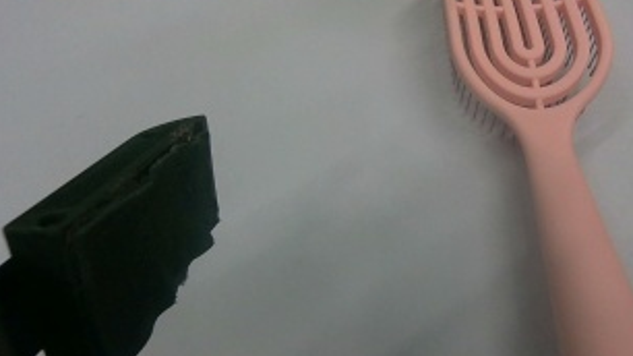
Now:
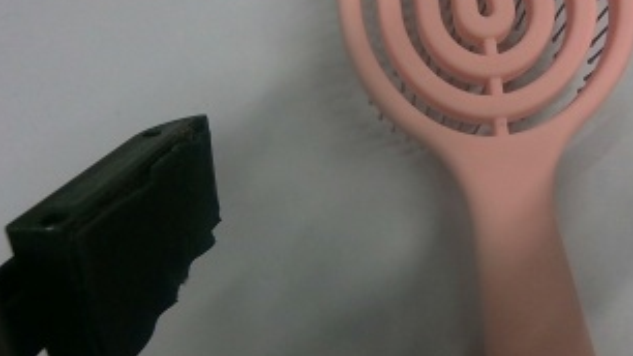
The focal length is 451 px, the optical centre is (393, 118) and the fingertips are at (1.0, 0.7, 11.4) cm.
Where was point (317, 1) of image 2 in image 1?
[422, 56]
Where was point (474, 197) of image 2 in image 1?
[526, 141]
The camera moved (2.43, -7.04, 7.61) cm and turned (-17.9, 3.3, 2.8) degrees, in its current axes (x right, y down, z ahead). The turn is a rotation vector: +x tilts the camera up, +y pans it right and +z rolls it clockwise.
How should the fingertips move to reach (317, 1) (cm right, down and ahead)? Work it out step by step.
In image 1: (422, 56)
Lens distortion: small
Corrected for the turn = (422, 56) rotated by (17.9, -3.3, -2.8) degrees = (390, -100)
Disparity in y = -100 - 1 = -101 px
Pixels from centre = -100 - 118 = -218 px
Depth = (focal length * move down - pixels from centre * move ahead) / disparity = (451 * (-7.04) - (-218) * 7.61) / (-101) = (-3175.04 - (-1658.98)) / (-101) = -1516.06 / (-101) = 15.0 cm
Right of the camera = (x - centre x) * depth / focal length = (317 - 393) * 15.0 / 451 = -2.5 cm
Down from the camera = (y - centre y) * depth / focal length = (1 - 118) * 15.0 / 451 = -3.9 cm
Offset = (right, down, depth) - fingertips = (-2.5, -3.9, 15.0) - (1.0, 0.7, 11.4) = (-3.5, -4.6, 3.6) cm
If I closed now, would that point be between the fingertips? no
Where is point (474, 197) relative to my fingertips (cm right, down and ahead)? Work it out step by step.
In image 1: (526, 141)
Lens distortion: small
Corrected for the turn = (526, 141) rotated by (17.9, -3.3, -2.8) degrees = (500, -8)
Disparity in y = -8 - 197 = -205 px
Pixels from centre = -8 - 118 = -126 px
Depth = (focal length * move down - pixels from centre * move ahead) / disparity = (451 * (-7.04) - (-126) * 7.61) / (-205) = (-3175.04 - (-958.86)) / (-205) = -2216.18 / (-205) = 10.8 cm
Right of the camera = (x - centre x) * depth / focal length = (474 - 393) * 10.8 / 451 = 1.9 cm
Down from the camera = (y - centre y) * depth / focal length = (197 - 118) * 10.8 / 451 = 1.9 cm
Offset = (right, down, depth) - fingertips = (1.9, 1.9, 10.8) - (1.0, 0.7, 11.4) = (0.9, 1.2, -0.6) cm
If I closed now, would that point be between the fingertips? yes
